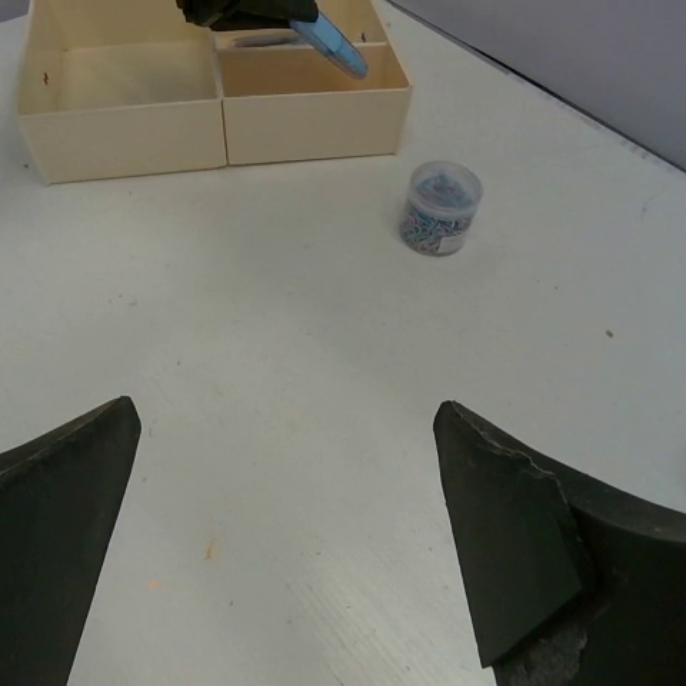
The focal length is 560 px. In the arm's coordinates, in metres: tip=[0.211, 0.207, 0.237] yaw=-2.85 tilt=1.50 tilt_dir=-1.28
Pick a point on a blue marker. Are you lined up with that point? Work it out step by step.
Blue marker: pixel (319, 32)
Going straight down, the gripper lands at: (281, 593)
Error right in the picture ≈ 0.017 m
Error up in the picture ≈ 0.394 m
Picture right, in the arm's axes = (cos(yaw), sin(yaw)) = (cos(-2.85), sin(-2.85)) = (-0.958, -0.287)
Picture up, in the arm's axes = (-sin(yaw), cos(yaw)) = (0.287, -0.958)
Move = error right × picture right + error up × picture up = 0.017 × (-0.958, -0.287) + 0.394 × (0.287, -0.958) = (0.097, -0.382) m
Goal = tip + move = (0.211, 0.207) + (0.097, -0.382) = (0.308, -0.175) m
Length of the move = √(0.097² + (-0.382)²) = 0.394 m
Lined up (within 0.02 m)? 0.394 ≥ 0.02, so no
